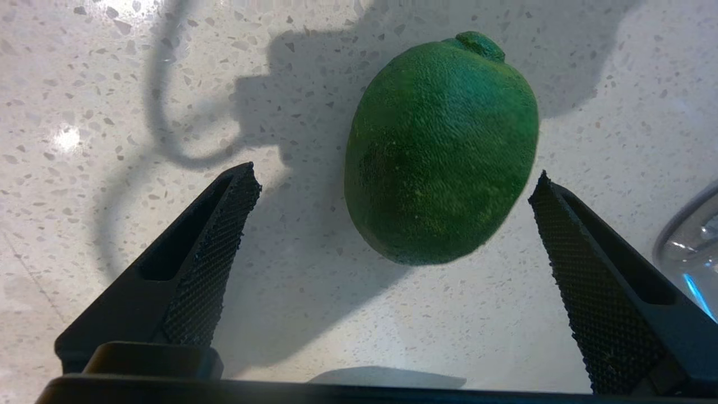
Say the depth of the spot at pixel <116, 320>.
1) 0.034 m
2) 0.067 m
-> 2
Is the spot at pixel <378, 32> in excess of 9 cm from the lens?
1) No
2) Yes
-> 2
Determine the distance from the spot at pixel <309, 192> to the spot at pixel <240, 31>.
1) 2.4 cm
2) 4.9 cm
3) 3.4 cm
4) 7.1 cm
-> 4
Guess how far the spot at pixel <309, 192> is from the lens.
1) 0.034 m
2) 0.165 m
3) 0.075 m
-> 2
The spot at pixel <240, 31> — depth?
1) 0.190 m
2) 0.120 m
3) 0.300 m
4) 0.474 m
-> 2
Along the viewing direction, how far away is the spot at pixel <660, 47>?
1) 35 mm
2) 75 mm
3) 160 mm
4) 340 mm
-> 3
